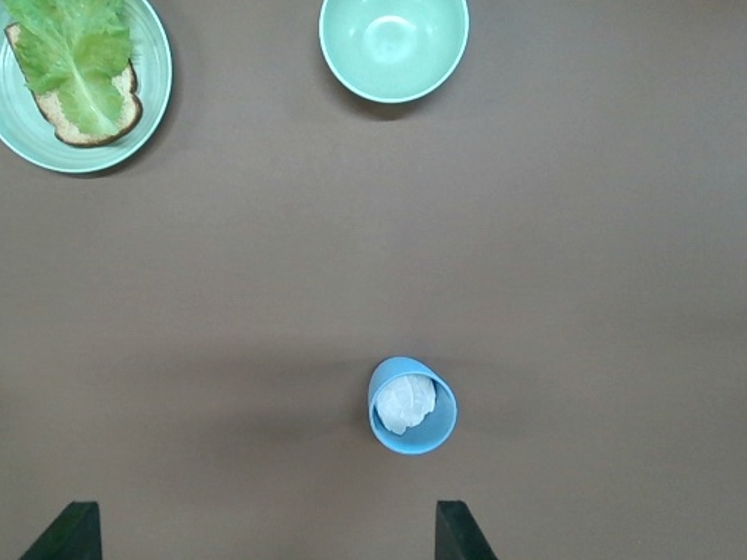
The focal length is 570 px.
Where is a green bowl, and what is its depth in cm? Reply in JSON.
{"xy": [394, 12], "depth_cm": 55.0}
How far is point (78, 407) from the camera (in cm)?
63.0
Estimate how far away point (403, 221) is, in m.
0.592
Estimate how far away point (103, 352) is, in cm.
62.0
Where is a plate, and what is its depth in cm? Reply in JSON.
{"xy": [5, 100], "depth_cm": 57.2}
